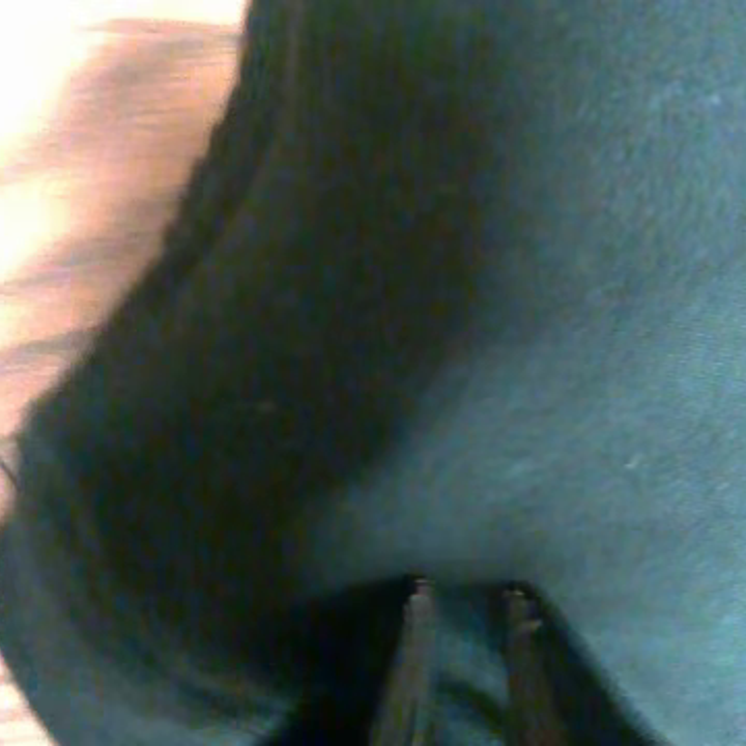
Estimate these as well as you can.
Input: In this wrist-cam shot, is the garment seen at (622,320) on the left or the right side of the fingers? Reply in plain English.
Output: Horizontally, the garment seen at (622,320) is offset from the gripper to the right.
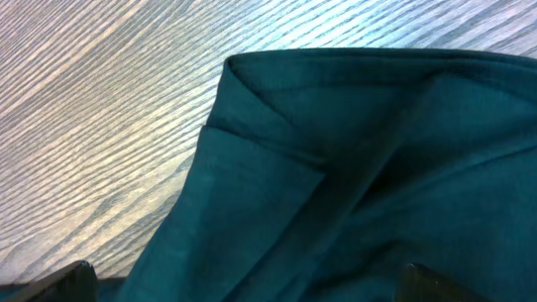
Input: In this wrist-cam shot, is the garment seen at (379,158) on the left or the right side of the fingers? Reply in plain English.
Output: Horizontally, the garment seen at (379,158) is offset from the gripper to the right.
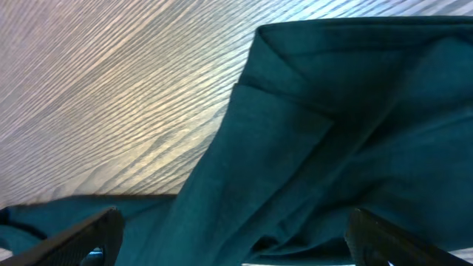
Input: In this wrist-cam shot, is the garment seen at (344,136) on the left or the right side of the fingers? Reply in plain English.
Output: Horizontally, the garment seen at (344,136) is offset from the gripper to the right.
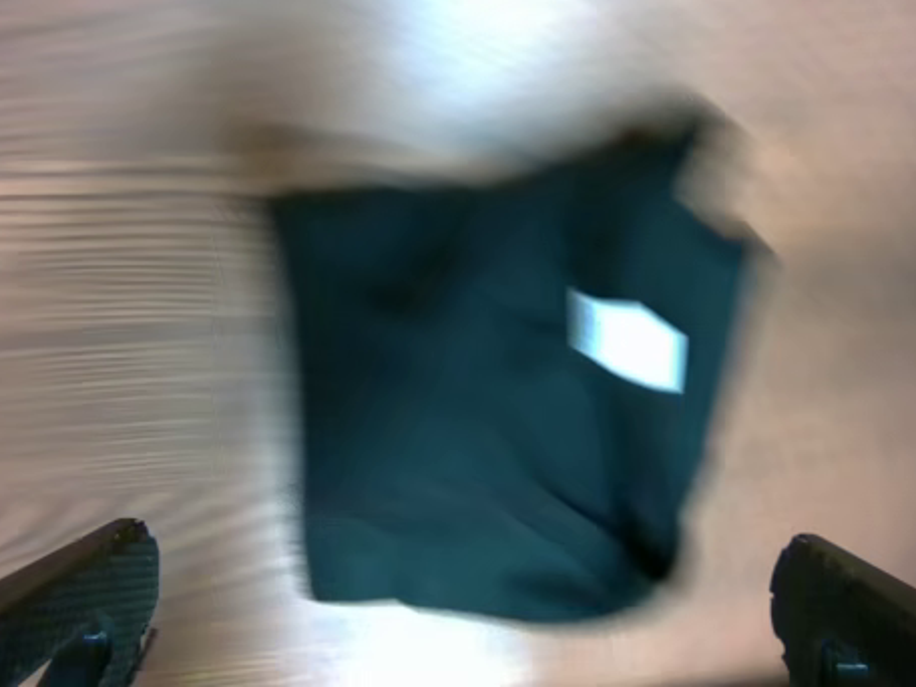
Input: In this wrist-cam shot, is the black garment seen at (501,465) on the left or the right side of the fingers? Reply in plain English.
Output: Horizontally, the black garment seen at (501,465) is offset from the gripper to the right.
